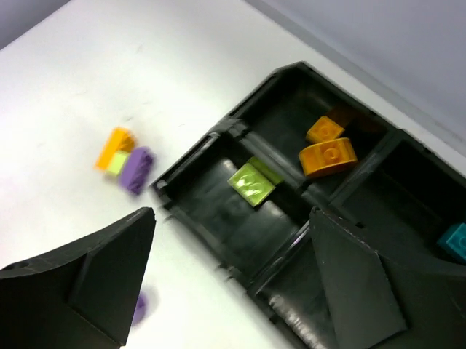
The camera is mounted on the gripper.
tool tip to the orange brick at (328,158): 23.1 centimeters
hand lateral shift for the yellow-green brick at (120,156): 14.8 centimeters to the left
the yellow-green brick at (120,156) offset from the fingertips along pointing direction: 18.3 centimeters
